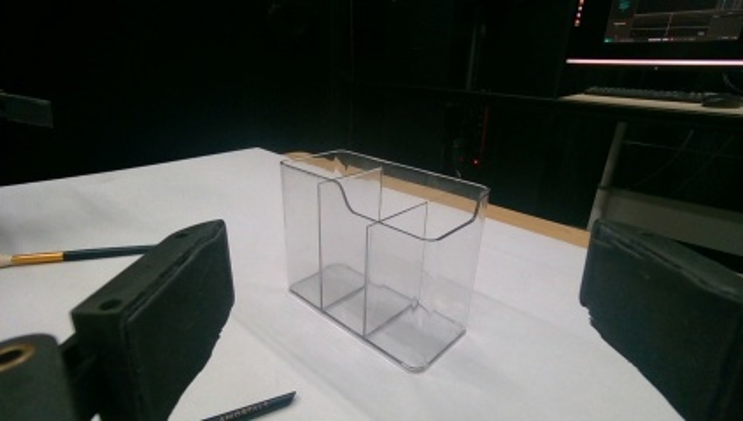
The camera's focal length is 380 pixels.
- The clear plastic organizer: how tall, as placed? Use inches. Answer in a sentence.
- In this pose, the height of the clear plastic organizer is 3.9 in.
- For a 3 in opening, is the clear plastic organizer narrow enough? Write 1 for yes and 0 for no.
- 0
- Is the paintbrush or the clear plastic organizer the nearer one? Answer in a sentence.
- In the comparison between the paintbrush and the clear plastic organizer, the closer to the camera is the clear plastic organizer.
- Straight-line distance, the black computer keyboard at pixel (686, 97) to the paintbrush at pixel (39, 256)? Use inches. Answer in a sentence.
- The black computer keyboard at pixel (686, 97) and the paintbrush at pixel (39, 256) sit about 61.7 in from each other.
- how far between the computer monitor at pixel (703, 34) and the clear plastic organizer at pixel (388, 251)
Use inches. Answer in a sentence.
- The computer monitor at pixel (703, 34) and the clear plastic organizer at pixel (388, 251) are 61.8 in apart.
